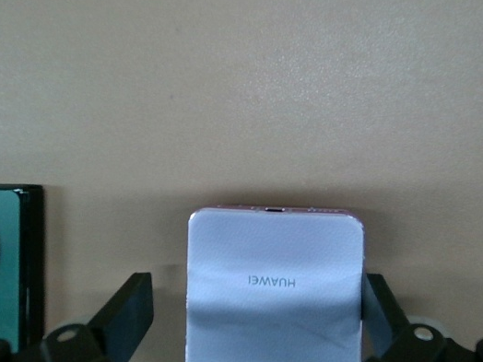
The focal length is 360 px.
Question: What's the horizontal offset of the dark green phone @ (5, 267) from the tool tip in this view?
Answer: 11.5 centimeters left

